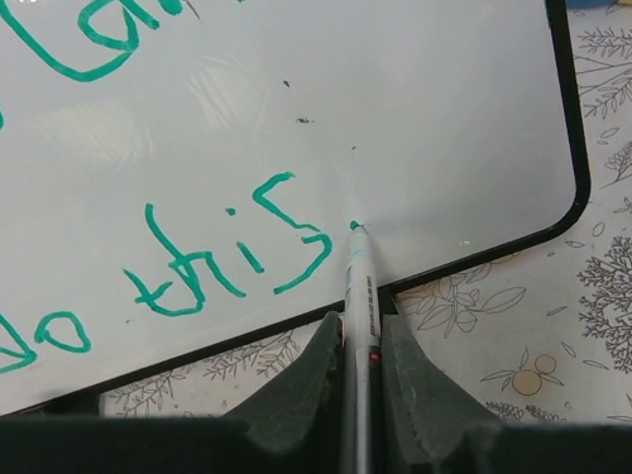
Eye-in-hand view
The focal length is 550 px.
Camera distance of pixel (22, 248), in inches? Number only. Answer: 8.5
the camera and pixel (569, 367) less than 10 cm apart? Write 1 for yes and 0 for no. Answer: 0
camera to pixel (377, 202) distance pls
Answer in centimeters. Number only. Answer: 20.1
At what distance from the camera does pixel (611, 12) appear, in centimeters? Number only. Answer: 27.0
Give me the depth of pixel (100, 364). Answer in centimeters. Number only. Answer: 24.3
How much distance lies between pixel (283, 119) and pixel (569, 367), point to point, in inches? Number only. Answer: 5.9
